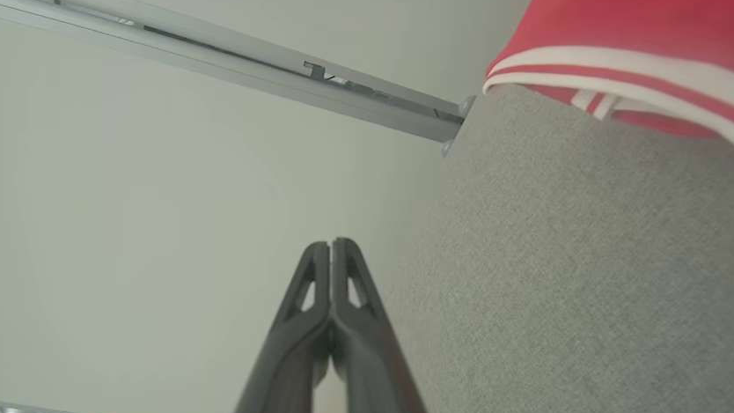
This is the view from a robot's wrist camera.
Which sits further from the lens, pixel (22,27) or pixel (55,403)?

pixel (55,403)

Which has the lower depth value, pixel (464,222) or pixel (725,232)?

pixel (725,232)

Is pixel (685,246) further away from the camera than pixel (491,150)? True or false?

false

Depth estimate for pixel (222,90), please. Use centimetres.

65.0 centimeters

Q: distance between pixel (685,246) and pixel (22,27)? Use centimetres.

78.7 centimeters

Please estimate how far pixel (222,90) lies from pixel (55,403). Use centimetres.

95.2 centimeters

